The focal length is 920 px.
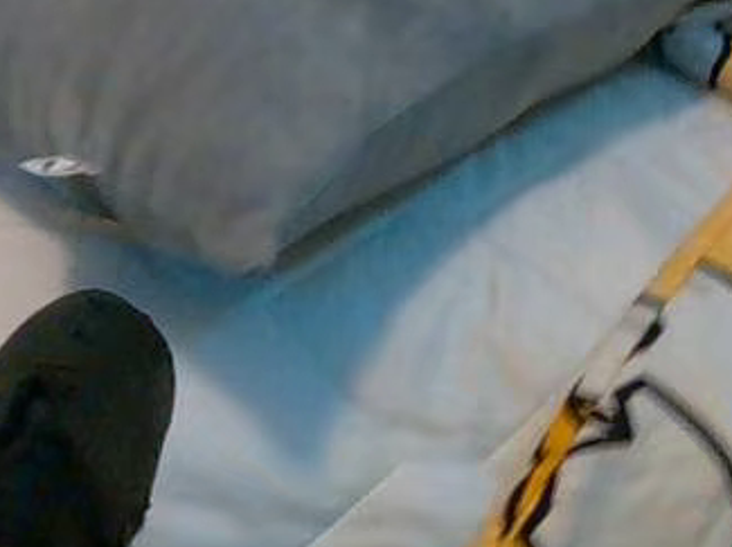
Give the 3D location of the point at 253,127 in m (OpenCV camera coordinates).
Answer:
(-0.036, -0.048, 0.303)

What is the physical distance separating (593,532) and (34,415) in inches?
11.67

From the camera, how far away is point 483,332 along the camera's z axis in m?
0.39

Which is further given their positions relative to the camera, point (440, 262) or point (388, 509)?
point (440, 262)

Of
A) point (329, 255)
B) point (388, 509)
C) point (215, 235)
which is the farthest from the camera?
point (329, 255)

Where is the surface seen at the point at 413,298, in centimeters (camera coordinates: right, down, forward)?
(2.1, 1.1, 40.6)

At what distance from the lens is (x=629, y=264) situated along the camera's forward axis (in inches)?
16.68

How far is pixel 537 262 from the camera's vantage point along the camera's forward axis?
0.42 metres

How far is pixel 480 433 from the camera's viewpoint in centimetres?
36.7

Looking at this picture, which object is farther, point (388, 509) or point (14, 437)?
point (388, 509)

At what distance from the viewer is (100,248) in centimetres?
41.8

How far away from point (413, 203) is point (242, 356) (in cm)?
12.2

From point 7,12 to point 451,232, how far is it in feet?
0.69

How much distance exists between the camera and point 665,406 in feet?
1.17

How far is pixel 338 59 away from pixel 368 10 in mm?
27

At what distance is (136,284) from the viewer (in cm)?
40.2

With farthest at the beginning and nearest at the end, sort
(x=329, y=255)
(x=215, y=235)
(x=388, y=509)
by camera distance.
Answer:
(x=329, y=255)
(x=388, y=509)
(x=215, y=235)

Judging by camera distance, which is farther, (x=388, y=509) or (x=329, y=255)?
(x=329, y=255)

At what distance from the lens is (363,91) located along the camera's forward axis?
33.4cm

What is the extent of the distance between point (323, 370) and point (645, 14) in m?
0.26

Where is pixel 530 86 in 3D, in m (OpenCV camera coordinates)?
(0.080, -0.090, 0.443)

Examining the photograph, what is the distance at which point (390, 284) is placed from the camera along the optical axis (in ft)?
1.35

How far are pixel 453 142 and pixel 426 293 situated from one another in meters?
0.07
